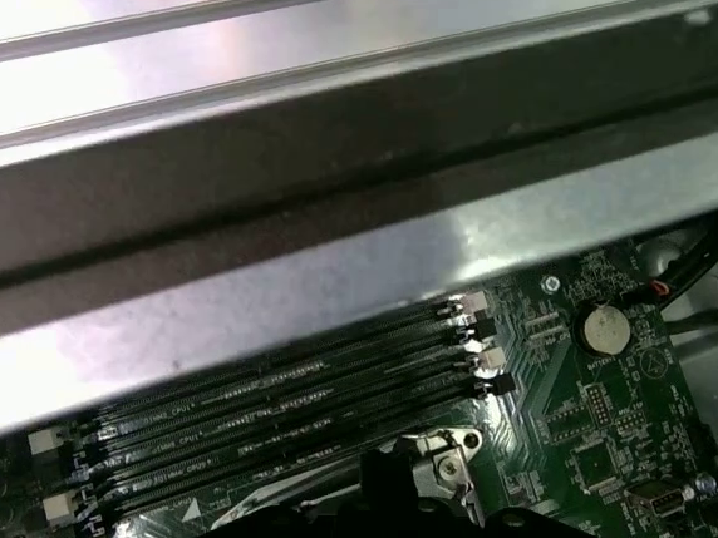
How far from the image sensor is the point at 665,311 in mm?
227

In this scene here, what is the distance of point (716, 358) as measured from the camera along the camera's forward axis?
0.227m

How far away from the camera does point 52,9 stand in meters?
0.211

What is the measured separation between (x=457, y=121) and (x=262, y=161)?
0.016m

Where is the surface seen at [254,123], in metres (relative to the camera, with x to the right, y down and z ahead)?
(-0.008, -0.011, 0.038)

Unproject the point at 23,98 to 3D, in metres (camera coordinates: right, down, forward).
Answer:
(-0.138, -0.070, 0.202)

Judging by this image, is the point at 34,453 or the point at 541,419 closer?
the point at 34,453

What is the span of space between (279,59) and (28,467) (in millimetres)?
188

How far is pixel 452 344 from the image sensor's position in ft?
0.621

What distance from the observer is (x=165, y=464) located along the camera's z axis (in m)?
0.172

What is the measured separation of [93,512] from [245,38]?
197mm

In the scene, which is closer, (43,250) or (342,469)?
(43,250)

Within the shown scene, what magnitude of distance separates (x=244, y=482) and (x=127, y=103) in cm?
16.0

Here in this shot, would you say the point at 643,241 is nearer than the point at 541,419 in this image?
No

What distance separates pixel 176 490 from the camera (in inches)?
6.76

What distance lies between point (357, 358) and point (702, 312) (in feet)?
0.550

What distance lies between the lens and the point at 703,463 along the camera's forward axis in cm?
20.2

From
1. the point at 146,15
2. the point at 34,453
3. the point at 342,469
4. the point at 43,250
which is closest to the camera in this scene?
the point at 43,250

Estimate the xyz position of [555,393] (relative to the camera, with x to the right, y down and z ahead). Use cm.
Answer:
(7.9, 5.0, 19.8)

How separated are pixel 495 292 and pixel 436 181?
16.7cm

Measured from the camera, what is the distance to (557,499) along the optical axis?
0.191 metres

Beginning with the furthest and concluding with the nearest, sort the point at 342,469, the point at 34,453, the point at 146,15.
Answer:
the point at 146,15 > the point at 342,469 > the point at 34,453

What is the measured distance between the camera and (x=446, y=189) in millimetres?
42
